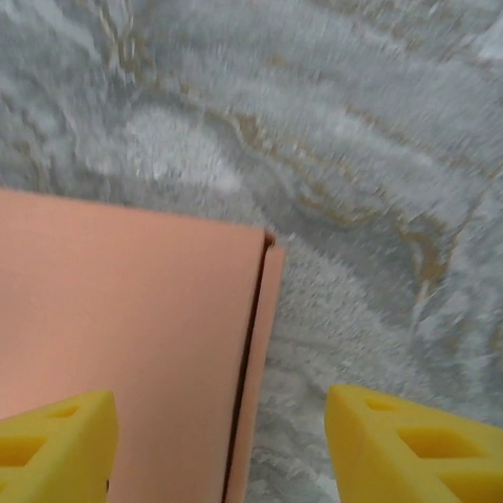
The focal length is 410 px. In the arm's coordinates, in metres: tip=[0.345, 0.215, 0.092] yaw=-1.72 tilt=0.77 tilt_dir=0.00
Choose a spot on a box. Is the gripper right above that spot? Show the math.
Box: at (24, 301)
Going straight down, the gripper lands at: (238, 401)
Offset right in the picture ~ -0.072 m
Offset up in the picture ~ 0.034 m
Picture right, in the arm's axes = (cos(yaw), sin(yaw)) = (cos(-1.72), sin(-1.72)) = (-0.149, -0.989)
Picture up, in the arm's axes = (-sin(yaw), cos(yaw)) = (0.989, -0.149)
Move = offset right * picture right + offset up * picture up = -0.072 * (-0.149, -0.989) + 0.034 * (0.989, -0.149) = (0.044, 0.066) m
New position = tip + move = (0.345, 0.215) + (0.044, 0.066) = (0.389, 0.281) m
Length of the move = sqrt(0.044**2 + 0.066**2) = 0.079 m
Lined up (within 0.02 m)? 0.079 >= 0.02, so no
